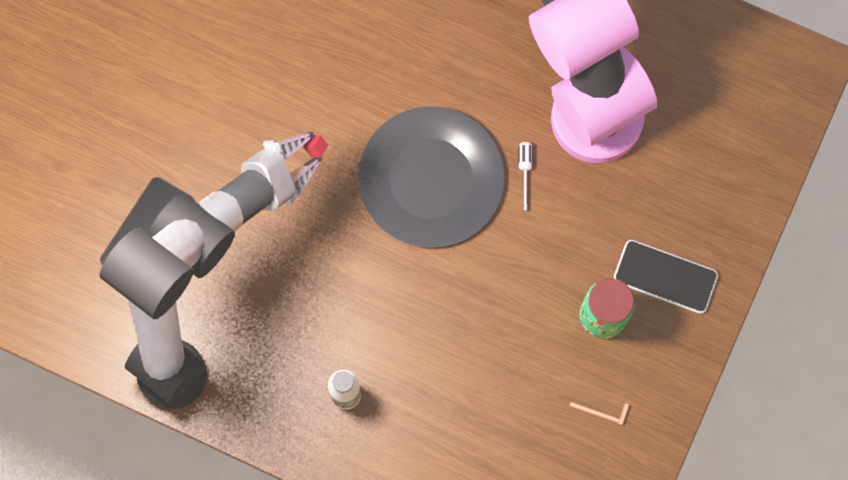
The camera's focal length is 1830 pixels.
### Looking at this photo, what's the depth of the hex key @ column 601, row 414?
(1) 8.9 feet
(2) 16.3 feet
1

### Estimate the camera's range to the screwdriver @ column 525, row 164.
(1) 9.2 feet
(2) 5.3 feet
1

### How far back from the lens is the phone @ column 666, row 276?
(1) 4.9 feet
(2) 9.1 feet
2

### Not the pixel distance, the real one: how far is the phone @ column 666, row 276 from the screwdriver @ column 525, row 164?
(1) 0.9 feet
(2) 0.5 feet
1

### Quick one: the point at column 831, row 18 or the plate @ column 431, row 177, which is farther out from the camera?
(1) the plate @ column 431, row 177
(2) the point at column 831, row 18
2

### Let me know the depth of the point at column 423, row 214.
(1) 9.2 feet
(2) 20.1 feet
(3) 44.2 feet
1

